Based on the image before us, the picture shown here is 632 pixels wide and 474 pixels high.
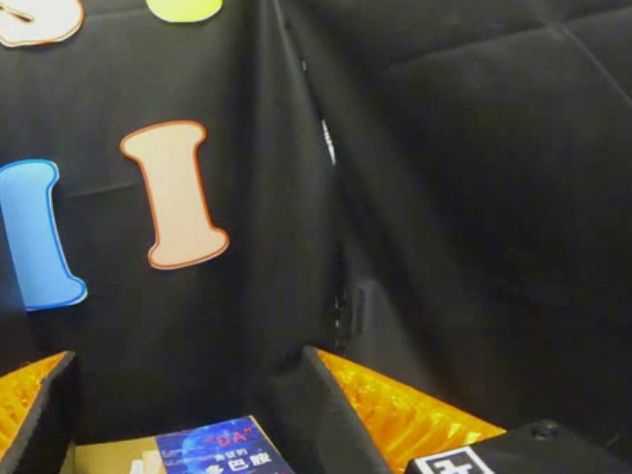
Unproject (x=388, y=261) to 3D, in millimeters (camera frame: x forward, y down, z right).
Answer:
(811, 52, 135)

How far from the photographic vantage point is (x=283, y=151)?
2.864 ft

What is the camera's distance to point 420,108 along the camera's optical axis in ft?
1.996

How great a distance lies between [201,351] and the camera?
34.80 inches

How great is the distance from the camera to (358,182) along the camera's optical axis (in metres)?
0.806

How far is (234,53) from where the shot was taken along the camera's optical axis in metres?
0.827

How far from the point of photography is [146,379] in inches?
32.70

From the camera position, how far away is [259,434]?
645mm

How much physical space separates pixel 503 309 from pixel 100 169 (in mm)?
719

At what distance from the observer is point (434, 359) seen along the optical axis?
2.491ft

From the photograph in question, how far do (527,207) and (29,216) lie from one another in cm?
75.5

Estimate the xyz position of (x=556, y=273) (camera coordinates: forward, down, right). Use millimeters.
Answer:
(487, 61, 299)

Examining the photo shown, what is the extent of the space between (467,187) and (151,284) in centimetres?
59.2

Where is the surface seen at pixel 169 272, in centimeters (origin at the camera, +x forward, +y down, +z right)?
(82.1, 8.2, -27.7)

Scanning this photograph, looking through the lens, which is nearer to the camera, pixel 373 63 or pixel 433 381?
pixel 373 63

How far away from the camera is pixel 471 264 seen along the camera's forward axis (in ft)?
2.059

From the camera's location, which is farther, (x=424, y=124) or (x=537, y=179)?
(x=424, y=124)

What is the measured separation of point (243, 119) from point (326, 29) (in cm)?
26.8

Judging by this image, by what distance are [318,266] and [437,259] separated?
290 mm

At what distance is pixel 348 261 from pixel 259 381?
1.200 feet

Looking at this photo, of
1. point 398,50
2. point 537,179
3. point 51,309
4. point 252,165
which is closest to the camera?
point 537,179

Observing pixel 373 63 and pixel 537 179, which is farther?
pixel 373 63

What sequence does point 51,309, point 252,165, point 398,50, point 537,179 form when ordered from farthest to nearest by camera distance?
point 252,165, point 51,309, point 398,50, point 537,179
